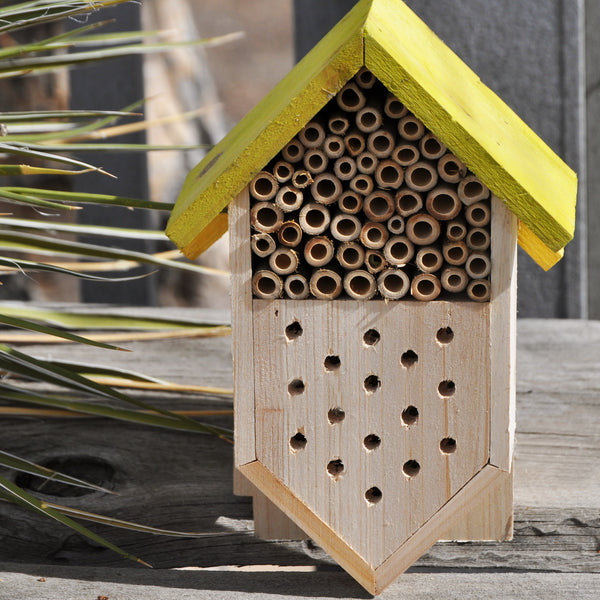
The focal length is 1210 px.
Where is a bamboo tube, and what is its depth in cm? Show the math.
Location: (443, 203)
Edges: (428, 193), (458, 213)
Apparent span = sqrt((458 - 428)^2 + (213 - 193)^2) = 36 px
Physical span: about 1.1 cm
Depth = focal length * physical span / apparent span = 1210 * 1.1 / 36 = 37.0 cm
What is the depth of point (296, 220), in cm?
38.0
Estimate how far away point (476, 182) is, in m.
0.37
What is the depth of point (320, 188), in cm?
37.6
